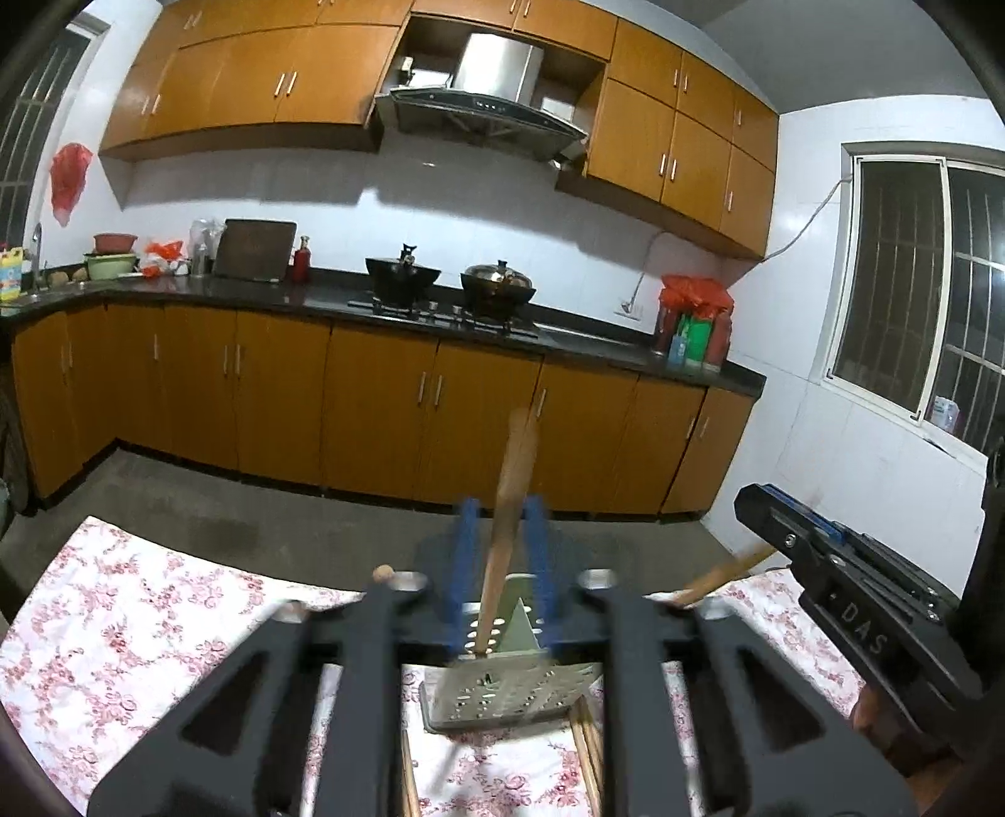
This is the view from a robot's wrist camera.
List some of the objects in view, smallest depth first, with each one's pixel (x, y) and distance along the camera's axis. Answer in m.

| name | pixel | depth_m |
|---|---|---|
| stainless steel range hood | [487, 101] | 1.127 |
| black wok | [400, 283] | 1.391 |
| gas stove | [430, 312] | 1.423 |
| dark cutting board | [256, 250] | 1.497 |
| black wok | [500, 300] | 1.526 |
| red bottle | [301, 258] | 1.559 |
| red plastic bag | [704, 298] | 1.822 |
| red bottle | [717, 347] | 1.889 |

